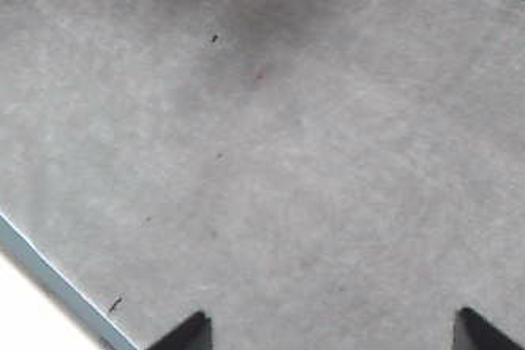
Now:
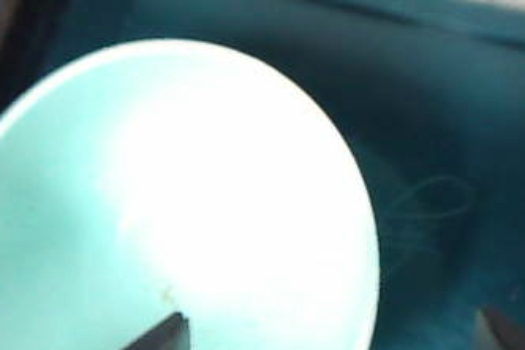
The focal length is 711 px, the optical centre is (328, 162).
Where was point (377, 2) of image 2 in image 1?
out of view
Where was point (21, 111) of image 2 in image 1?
out of view
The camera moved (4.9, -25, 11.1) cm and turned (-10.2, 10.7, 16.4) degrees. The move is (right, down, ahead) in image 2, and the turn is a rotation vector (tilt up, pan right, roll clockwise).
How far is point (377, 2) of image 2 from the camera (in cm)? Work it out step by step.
Match in image 1: out of view, so can't triangulate
Depth: about 23.6 cm
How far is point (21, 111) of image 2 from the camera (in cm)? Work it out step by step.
Match in image 1: out of view, so can't triangulate
Depth: about 20.0 cm
